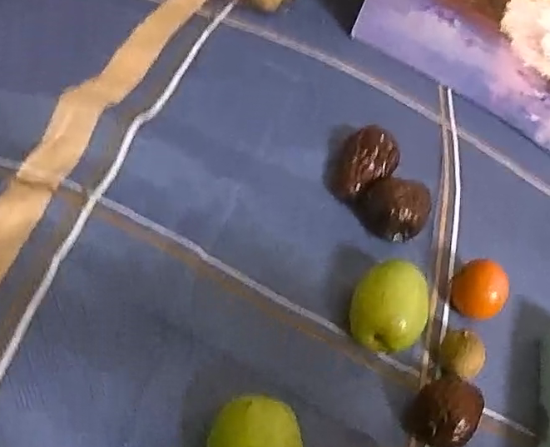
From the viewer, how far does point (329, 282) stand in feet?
0.86

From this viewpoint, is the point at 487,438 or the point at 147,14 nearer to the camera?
the point at 487,438

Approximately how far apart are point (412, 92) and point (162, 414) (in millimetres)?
328

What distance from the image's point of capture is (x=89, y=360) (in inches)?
7.71

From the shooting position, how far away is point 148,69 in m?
0.32

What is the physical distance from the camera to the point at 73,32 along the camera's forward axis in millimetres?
325

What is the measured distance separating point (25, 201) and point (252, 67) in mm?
190

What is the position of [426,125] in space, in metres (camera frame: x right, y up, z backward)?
(0.119, 0.079, -0.383)

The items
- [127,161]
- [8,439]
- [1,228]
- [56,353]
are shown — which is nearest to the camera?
[8,439]

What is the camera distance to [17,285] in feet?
0.67

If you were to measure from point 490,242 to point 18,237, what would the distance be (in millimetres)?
290

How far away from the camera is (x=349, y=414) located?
22.3 centimetres

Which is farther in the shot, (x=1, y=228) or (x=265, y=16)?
(x=265, y=16)

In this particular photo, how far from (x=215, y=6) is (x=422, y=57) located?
0.18m

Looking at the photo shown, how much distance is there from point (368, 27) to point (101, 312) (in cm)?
34.7

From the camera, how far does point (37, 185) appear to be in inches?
9.35

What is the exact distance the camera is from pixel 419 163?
349mm

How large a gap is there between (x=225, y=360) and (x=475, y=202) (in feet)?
0.74

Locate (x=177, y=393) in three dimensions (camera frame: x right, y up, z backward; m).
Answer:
(-0.040, -0.070, -0.201)

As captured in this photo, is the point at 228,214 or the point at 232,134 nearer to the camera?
the point at 228,214

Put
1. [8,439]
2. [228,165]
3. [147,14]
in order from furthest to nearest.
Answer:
[147,14] > [228,165] > [8,439]

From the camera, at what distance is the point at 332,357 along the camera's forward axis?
0.24 m

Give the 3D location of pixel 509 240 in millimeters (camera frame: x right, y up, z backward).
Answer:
(169, -4, -339)
